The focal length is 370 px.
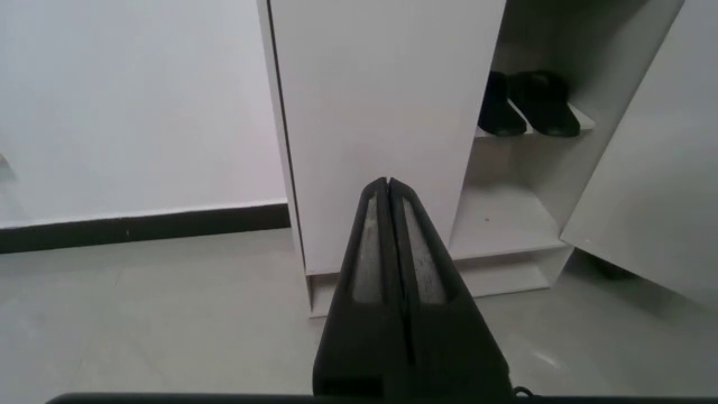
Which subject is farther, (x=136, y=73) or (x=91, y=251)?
(x=91, y=251)

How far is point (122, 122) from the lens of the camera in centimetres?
64.6

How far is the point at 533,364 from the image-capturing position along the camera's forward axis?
641 mm

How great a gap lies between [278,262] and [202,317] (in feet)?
0.58

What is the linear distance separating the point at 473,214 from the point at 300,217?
36.4cm

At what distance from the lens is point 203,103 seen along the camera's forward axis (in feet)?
2.12

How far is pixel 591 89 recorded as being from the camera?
0.56 metres

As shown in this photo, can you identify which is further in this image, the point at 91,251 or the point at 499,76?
the point at 91,251

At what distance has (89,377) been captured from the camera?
0.61 m

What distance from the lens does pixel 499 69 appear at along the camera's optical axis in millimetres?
687

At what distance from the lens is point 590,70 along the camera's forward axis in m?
0.56

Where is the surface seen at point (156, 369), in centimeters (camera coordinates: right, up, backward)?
(-34.2, -27.4, -62.2)

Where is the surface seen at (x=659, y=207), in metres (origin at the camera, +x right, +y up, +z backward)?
(0.432, 0.002, -0.528)

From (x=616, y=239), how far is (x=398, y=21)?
0.50m

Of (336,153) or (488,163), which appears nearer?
(336,153)

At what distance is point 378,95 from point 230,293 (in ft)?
1.67

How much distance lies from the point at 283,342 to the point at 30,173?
56.4cm

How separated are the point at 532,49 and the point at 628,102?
23.3cm

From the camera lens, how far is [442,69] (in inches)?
15.67

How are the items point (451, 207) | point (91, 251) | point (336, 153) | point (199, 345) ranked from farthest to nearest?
point (91, 251), point (199, 345), point (451, 207), point (336, 153)

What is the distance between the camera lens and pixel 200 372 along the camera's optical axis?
619mm

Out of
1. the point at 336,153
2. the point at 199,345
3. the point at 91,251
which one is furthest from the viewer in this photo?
the point at 91,251

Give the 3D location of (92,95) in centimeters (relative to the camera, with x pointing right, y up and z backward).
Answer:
(-44.2, 18.7, -61.0)
